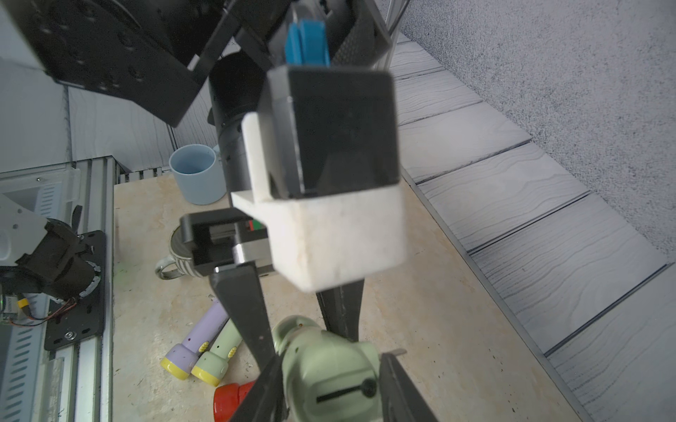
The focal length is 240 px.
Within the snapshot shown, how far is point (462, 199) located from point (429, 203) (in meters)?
0.086

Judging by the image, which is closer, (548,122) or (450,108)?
(548,122)

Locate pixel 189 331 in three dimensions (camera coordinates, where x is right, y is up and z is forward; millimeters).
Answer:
(-250, -171, 408)

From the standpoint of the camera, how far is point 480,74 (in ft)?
1.590

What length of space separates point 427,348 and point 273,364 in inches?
17.32

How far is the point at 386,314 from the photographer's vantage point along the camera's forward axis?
18.28 inches

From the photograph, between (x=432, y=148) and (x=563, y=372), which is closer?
(x=563, y=372)

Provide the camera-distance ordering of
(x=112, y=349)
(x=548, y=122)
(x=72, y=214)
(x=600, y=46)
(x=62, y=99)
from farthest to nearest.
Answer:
(x=72, y=214) > (x=62, y=99) > (x=548, y=122) > (x=112, y=349) > (x=600, y=46)

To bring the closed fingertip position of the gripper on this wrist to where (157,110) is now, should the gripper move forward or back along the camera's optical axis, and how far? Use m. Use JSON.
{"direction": "forward", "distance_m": 0.037}

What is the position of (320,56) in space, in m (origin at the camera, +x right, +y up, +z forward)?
(-0.004, 0.040, 0.061)

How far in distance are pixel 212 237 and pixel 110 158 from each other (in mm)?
659

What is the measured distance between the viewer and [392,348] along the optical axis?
434 mm

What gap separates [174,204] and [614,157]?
0.799 metres

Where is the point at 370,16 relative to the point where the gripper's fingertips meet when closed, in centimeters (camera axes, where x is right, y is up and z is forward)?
(1.7, 14.2, 1.5)

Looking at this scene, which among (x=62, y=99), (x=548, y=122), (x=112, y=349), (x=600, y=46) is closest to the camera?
(x=600, y=46)

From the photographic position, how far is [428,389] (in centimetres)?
40.6

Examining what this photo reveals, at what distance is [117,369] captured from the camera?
36.8 centimetres

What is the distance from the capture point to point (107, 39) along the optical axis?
0.353ft

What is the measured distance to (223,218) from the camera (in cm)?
11.6

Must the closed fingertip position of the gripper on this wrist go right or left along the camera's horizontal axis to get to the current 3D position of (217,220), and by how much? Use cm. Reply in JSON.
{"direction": "left", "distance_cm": 5.7}

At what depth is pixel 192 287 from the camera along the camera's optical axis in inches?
17.48

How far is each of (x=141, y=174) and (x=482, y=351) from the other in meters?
0.846

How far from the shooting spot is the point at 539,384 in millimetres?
432

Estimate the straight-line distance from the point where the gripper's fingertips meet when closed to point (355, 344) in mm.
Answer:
12

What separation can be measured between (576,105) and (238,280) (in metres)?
0.540

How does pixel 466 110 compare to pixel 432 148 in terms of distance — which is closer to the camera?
pixel 466 110

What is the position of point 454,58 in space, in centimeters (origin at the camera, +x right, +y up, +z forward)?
(26.6, 34.2, 52.2)
